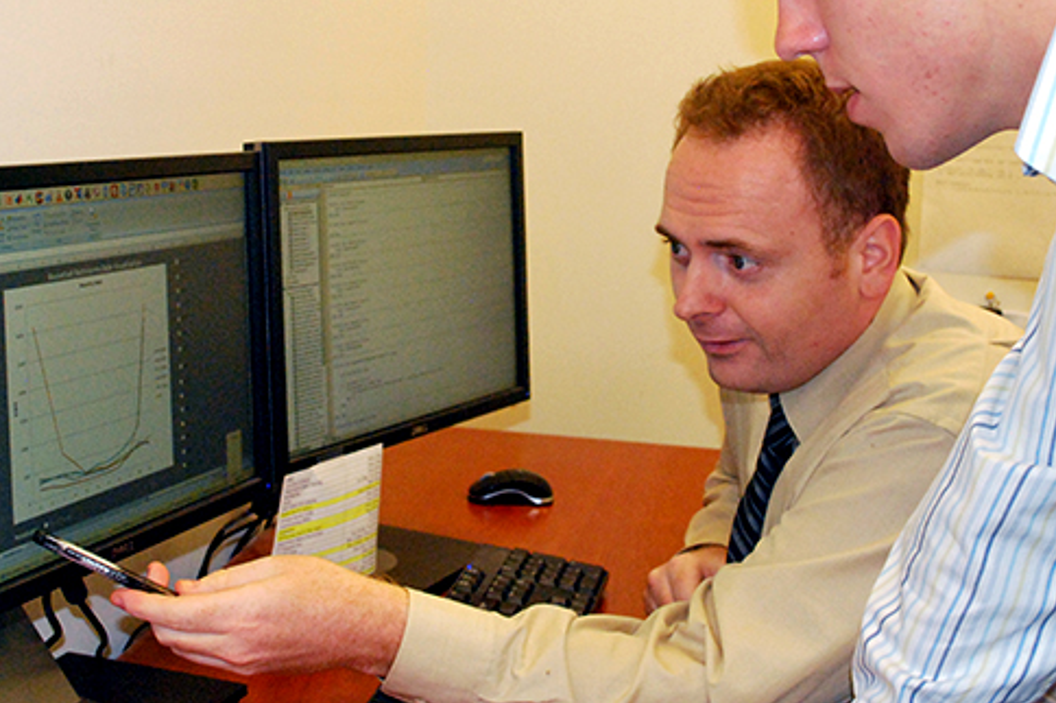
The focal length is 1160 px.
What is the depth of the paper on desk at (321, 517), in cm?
121.2
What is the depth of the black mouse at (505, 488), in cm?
165.3
